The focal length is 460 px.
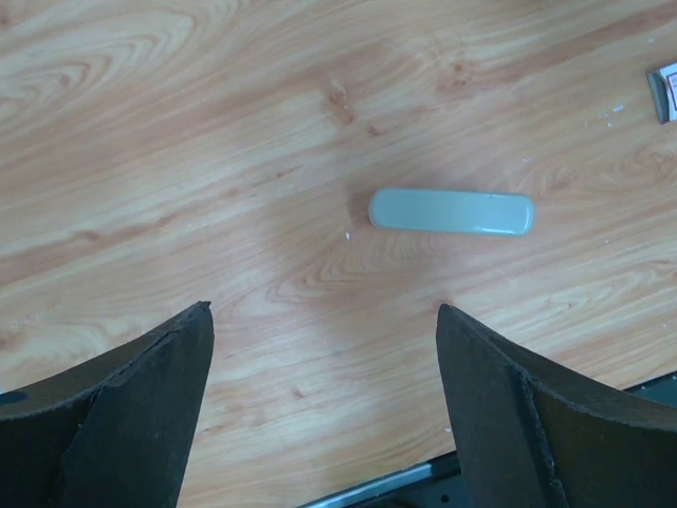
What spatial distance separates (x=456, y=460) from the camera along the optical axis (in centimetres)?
36.4

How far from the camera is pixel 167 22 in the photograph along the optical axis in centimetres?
32.8

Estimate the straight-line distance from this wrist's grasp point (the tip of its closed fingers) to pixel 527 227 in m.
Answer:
0.193

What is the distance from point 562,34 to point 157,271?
0.351m

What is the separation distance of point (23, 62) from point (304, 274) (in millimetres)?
257

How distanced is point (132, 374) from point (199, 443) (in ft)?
1.005

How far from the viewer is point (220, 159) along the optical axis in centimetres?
33.8

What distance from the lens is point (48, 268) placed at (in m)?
0.339

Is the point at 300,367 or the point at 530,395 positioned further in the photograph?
the point at 300,367

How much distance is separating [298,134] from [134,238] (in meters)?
0.146

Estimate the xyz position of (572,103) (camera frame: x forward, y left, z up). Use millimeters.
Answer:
(346, -175, 113)

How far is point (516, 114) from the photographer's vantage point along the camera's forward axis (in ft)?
1.132

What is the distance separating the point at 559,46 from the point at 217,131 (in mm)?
261

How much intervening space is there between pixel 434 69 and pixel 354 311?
190mm

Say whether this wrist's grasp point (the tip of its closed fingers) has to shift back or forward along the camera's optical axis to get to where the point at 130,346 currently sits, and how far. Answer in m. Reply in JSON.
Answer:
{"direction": "back", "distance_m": 0.048}

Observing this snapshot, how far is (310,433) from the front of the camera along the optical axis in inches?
14.11

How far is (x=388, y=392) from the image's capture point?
35.8cm

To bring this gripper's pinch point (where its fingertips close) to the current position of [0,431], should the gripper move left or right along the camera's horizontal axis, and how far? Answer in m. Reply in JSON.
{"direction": "left", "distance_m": 0.033}

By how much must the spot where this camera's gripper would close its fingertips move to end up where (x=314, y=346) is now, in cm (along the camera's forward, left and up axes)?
(20.4, 1.4, -5.3)

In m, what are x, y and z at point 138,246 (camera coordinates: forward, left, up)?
(0.341, 0.152, 0.006)

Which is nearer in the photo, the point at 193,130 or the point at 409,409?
the point at 193,130

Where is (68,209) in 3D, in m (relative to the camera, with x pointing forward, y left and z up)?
(0.336, 0.203, 0.034)

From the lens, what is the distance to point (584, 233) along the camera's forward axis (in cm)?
35.5

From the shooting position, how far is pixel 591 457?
0.064 meters

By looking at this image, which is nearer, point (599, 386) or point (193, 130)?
point (599, 386)
